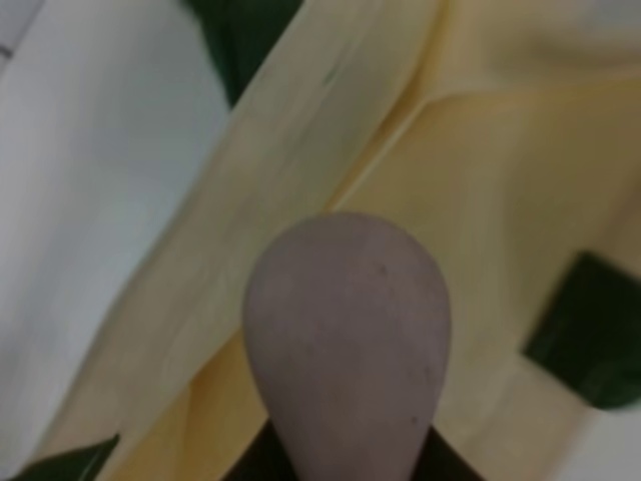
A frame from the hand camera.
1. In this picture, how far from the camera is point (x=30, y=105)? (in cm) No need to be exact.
49
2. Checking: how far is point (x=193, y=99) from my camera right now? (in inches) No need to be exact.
16
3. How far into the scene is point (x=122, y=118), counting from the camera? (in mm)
440
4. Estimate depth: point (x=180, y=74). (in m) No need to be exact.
0.42
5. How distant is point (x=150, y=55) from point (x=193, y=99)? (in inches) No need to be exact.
2
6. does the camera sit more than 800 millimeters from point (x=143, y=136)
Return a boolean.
false
